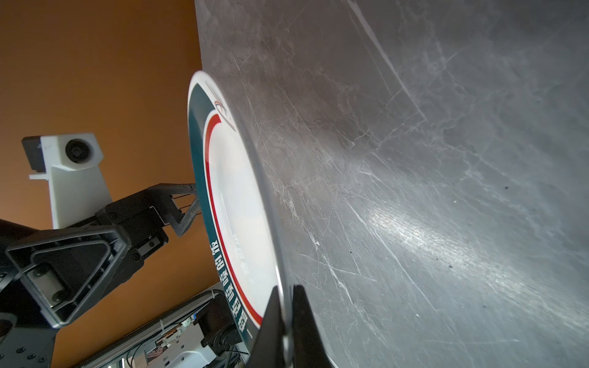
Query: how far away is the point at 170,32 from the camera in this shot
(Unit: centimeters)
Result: About 46.1cm from the camera.
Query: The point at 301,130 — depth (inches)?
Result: That's 11.1in.
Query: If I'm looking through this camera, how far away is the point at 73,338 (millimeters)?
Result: Approximately 544mm.
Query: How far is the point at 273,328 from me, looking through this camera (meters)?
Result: Roughly 0.068m.
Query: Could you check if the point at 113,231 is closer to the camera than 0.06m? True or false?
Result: false
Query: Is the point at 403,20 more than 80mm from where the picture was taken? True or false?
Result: true
